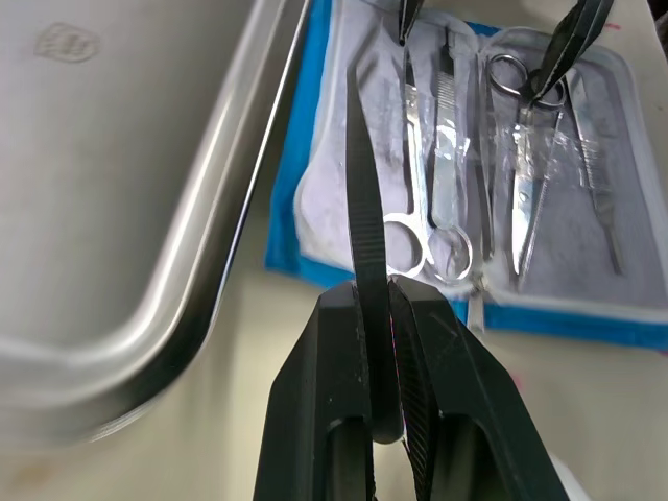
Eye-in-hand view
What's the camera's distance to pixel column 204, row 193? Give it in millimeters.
approximately 168 mm
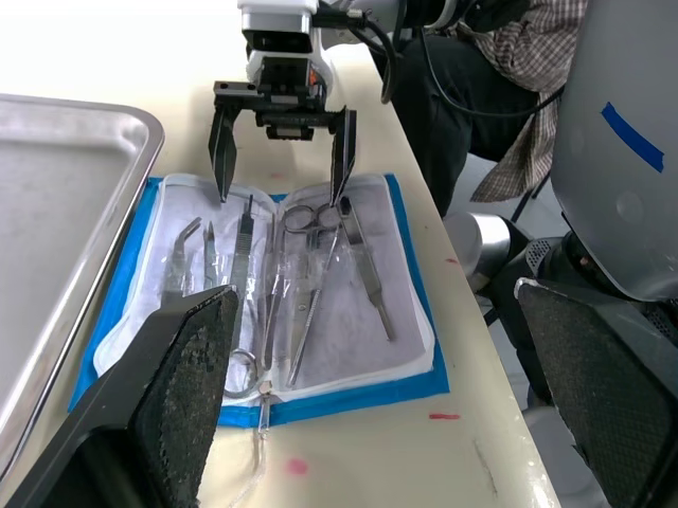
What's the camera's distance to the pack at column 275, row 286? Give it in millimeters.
approximately 251 mm
